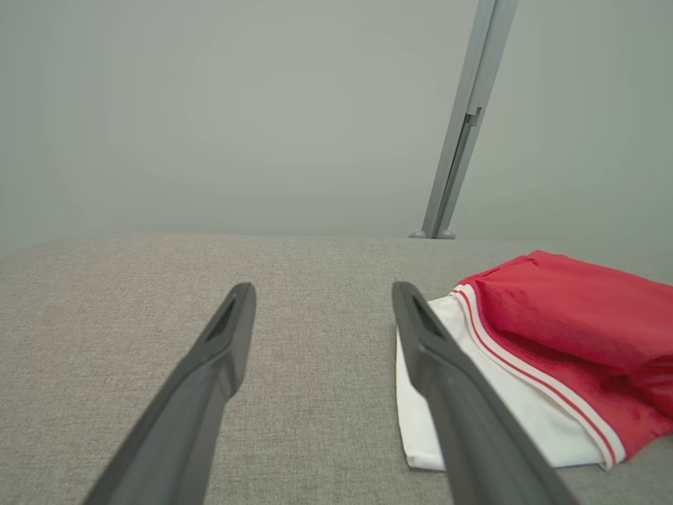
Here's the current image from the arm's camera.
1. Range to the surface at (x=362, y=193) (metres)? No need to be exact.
0.72
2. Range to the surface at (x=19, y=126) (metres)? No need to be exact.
0.59
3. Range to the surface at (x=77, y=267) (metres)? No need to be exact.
0.35
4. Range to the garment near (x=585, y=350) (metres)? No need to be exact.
0.23
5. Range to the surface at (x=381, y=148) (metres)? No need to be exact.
0.68
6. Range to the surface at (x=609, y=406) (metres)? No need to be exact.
0.22
